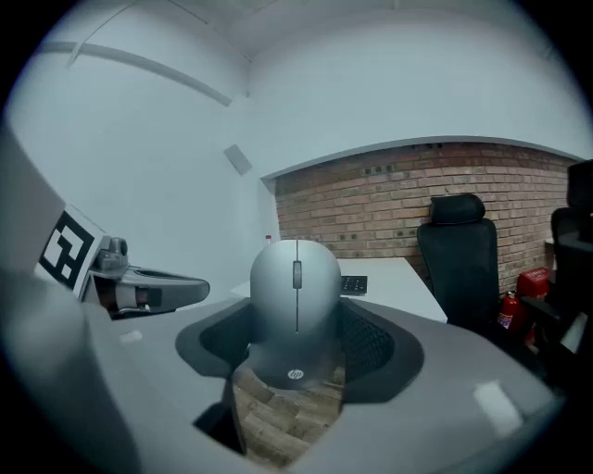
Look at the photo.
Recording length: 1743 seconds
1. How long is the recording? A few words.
1743 seconds
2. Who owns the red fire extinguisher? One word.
Unknown
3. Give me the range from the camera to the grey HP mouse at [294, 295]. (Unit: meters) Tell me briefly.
It's 0.079 meters away.
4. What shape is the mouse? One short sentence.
The mouse is a rounded oval.
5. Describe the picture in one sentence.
A gripper holds a grey computer mouse in an office with a white desk, black chairs and a brick wall.
